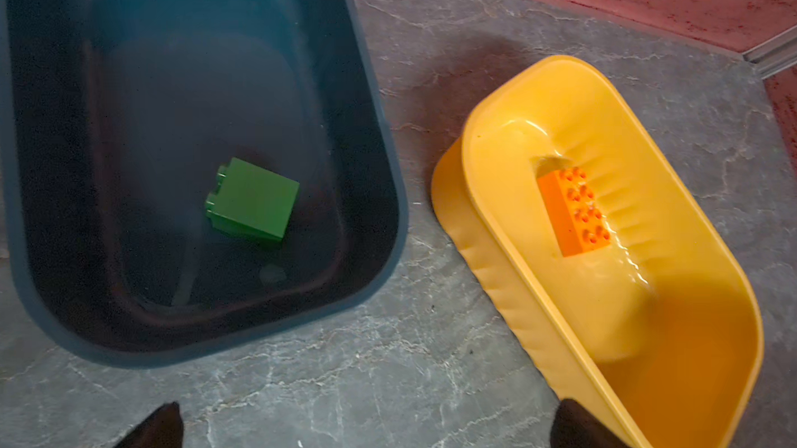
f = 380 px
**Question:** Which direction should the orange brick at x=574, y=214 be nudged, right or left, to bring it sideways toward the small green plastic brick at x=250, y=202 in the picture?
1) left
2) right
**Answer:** 1) left

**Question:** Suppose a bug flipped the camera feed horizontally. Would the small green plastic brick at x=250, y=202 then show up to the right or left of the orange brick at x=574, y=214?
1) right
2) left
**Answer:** 1) right

